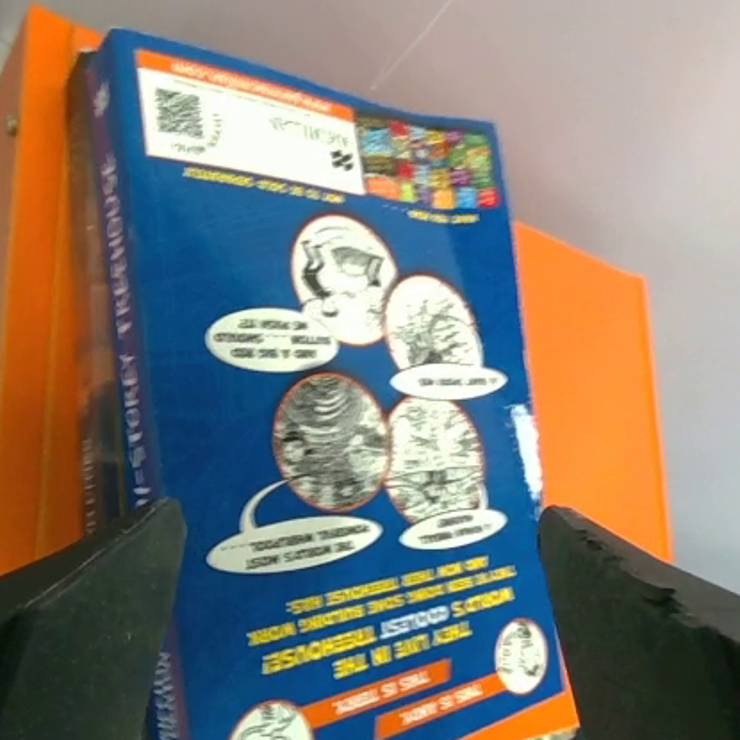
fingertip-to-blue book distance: 4.4 cm.
